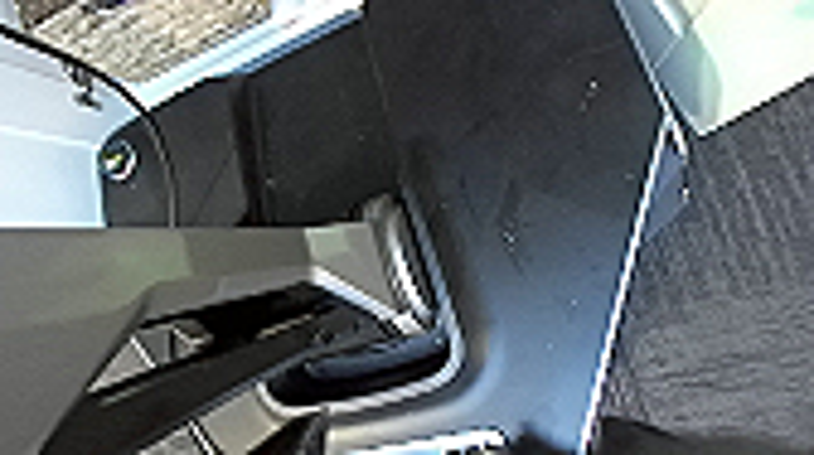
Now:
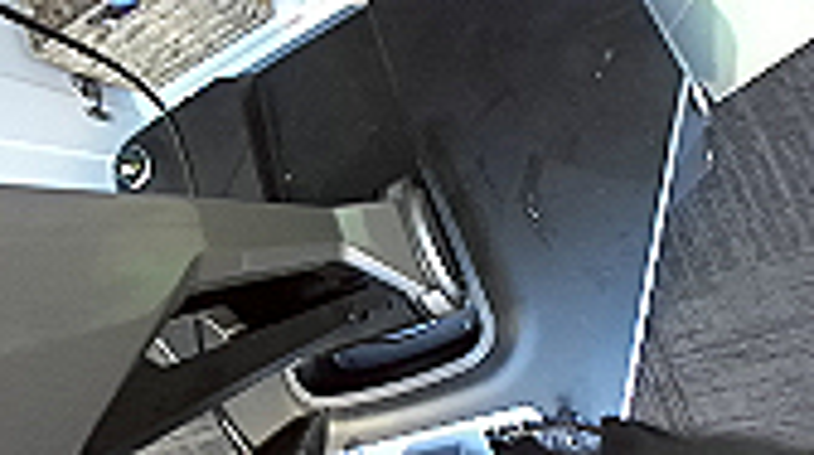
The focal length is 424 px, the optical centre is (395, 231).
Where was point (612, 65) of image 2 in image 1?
[596, 99]
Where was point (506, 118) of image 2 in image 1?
[489, 142]
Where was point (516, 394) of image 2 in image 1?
[480, 416]
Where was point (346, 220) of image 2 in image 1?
[318, 243]
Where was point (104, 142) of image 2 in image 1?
[90, 130]
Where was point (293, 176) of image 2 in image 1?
[276, 182]
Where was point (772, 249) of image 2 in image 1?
[745, 283]
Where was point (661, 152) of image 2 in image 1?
[637, 188]
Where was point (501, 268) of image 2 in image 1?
[474, 291]
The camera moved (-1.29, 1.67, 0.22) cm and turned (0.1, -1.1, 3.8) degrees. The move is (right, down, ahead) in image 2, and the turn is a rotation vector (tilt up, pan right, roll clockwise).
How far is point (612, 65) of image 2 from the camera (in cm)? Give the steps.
Same point in image 1: (596, 99)
Lens distortion: small
Corrected for the turn = (596, 99) rotated by (-0.1, 1.1, -3.8) degrees = (597, 85)
Parallax in y = 85 - 65 = 20 px
Pixels from centre = 85 - 231 = -146 px
Depth = (focal length * move down - pixels from centre * move ahead) / parallax = (424 * 1.67 - (-146) * 0.22) / 20 = (708.08 - (-32.12)) / 20 = 740.2 / 20 = 37.0 cm
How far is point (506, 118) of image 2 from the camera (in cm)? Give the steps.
Same point in image 1: (489, 142)
Lens distortion: small
Corrected for the turn = (489, 142) rotated by (-0.1, 1.1, -3.8) degrees = (491, 136)
Parallax in y = 136 - 118 = 18 px
Pixels from centre = 136 - 231 = -95 px
Depth = (focal length * move down - pixels from centre * move ahead) / parallax = (424 * 1.67 - (-95) * 0.22) / 18 = (708.08 - (-20.9)) / 18 = 728.98 / 18 = 40.5 cm
